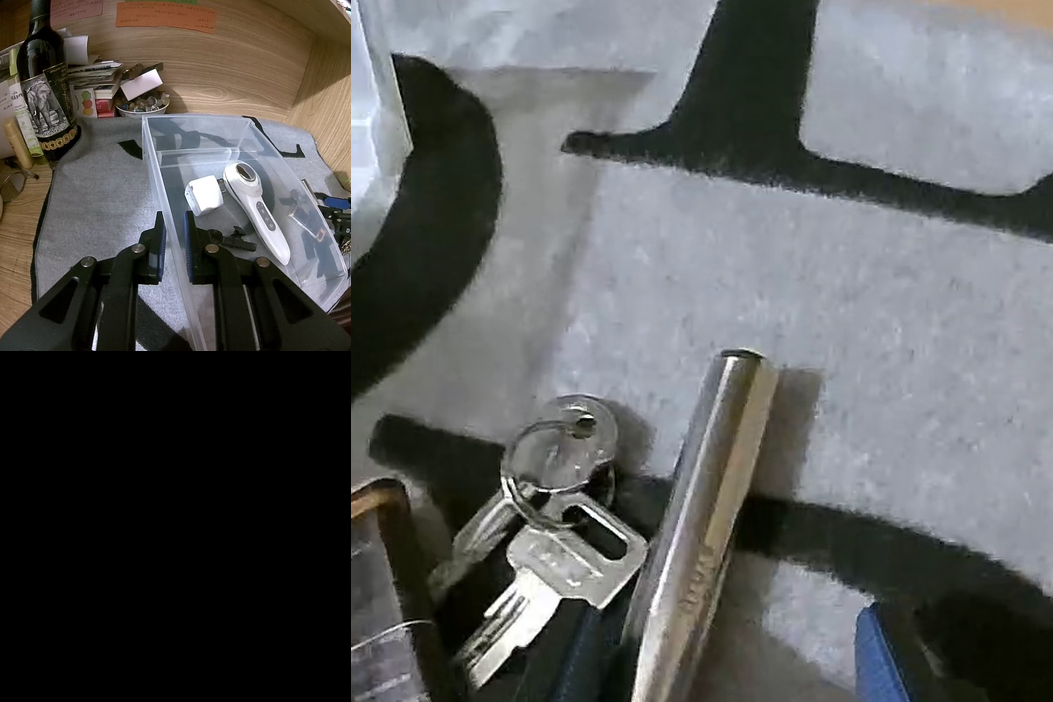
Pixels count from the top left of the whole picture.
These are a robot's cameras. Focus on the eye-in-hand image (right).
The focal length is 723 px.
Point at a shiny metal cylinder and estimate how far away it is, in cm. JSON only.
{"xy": [695, 573], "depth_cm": 12.8}
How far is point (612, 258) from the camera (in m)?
0.182
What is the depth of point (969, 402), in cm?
16.2
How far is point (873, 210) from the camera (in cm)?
19.6
